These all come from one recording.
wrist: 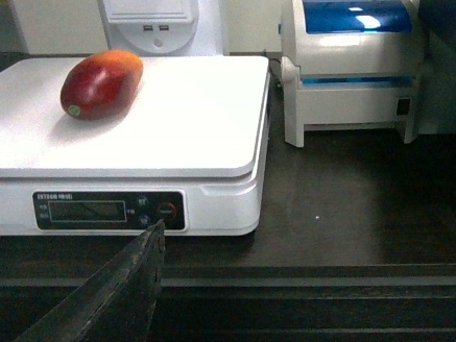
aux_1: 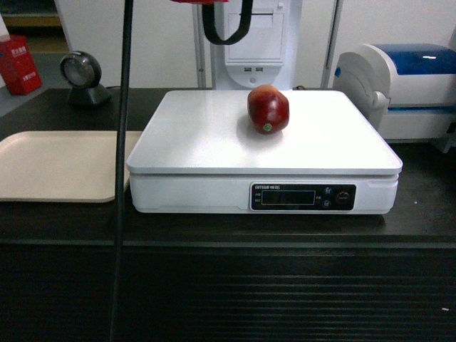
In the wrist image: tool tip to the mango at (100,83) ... 360 millimeters
